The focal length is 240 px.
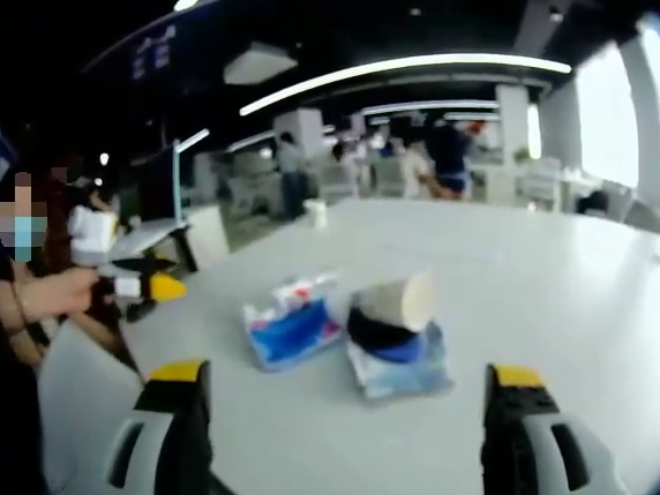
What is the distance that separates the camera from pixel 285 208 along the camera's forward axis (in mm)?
3693

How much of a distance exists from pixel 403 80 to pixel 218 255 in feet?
16.038

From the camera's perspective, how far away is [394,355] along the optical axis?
10.84 inches

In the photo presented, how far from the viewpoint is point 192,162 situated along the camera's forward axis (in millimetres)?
4583

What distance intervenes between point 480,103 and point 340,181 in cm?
407.8

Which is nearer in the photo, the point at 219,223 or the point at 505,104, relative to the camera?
the point at 219,223

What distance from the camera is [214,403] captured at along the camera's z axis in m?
0.239

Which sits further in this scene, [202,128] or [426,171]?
[202,128]

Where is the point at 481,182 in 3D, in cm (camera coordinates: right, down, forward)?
(189.4, -83.9, 259.9)

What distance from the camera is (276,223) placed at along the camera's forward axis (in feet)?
12.787

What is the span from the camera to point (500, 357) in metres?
0.235

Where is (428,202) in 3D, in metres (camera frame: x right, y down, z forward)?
(0.434, -0.203, 1.015)

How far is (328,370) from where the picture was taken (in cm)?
28.1

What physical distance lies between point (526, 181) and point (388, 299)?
10.279 feet

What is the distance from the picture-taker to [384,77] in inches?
168.37

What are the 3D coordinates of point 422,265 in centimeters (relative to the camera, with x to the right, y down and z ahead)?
(19.6, 3.8, 49.4)

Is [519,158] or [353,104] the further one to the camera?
[353,104]

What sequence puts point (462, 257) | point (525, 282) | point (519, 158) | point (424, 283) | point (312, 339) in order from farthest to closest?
point (519, 158) > point (462, 257) > point (525, 282) > point (312, 339) > point (424, 283)

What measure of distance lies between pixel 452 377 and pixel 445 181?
252.7cm

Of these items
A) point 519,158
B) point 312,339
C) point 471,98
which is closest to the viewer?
point 312,339

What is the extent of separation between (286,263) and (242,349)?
30.0 cm

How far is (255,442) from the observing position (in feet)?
0.620

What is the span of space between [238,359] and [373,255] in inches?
15.25
